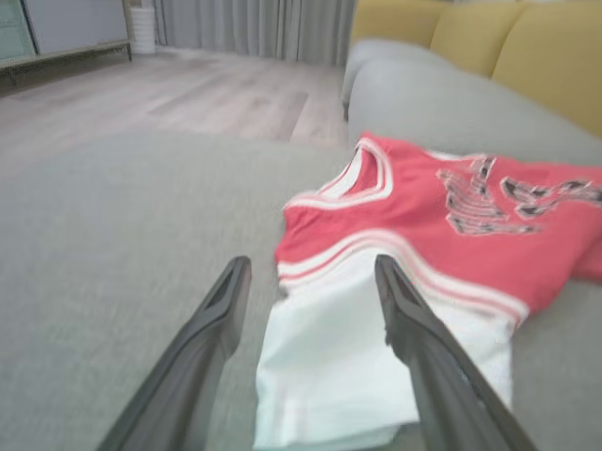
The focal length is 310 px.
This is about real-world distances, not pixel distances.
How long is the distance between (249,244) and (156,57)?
3171 mm

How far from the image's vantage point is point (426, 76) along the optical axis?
1015 mm

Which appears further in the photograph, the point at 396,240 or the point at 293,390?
the point at 396,240

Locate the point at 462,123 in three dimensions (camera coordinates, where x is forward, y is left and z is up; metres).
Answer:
(0.619, -0.323, 0.205)

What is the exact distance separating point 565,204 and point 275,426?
0.29 meters

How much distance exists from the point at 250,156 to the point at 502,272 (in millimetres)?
261

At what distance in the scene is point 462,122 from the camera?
619 mm

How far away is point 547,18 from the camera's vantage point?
109.1 cm

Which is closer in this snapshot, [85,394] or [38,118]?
[85,394]

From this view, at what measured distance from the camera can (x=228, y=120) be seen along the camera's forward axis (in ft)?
5.19

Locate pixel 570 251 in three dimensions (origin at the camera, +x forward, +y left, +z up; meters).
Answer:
(0.191, -0.175, -0.017)

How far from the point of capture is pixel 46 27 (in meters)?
1.70

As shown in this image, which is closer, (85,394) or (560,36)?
(85,394)

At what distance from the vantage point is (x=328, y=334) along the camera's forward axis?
144mm

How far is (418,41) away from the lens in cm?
235.5

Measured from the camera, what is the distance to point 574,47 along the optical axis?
0.91 m

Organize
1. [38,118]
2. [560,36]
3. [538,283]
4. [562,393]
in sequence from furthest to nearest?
[38,118] → [560,36] → [538,283] → [562,393]

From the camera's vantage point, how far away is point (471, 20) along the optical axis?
5.481 ft

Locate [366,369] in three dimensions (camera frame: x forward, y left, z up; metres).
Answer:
(0.136, -0.030, -0.065)

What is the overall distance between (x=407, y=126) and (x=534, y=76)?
857 millimetres

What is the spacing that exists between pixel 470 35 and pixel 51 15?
2267mm

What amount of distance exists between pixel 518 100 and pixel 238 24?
308.2 centimetres

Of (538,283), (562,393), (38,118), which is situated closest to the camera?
(562,393)
